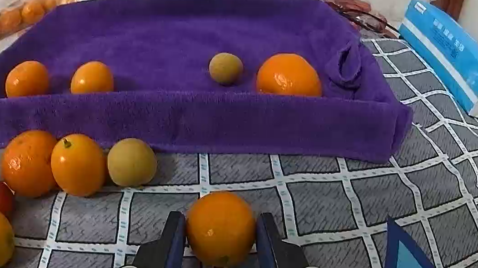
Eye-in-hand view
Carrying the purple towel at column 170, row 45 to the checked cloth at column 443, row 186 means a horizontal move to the right in the frame.
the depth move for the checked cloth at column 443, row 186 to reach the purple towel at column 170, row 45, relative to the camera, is farther
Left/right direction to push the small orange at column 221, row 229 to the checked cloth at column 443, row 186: right.
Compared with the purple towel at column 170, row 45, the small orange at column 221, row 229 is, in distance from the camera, closer.
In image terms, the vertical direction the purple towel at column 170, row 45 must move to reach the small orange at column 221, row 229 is down.
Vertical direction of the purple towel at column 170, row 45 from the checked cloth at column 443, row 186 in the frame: up
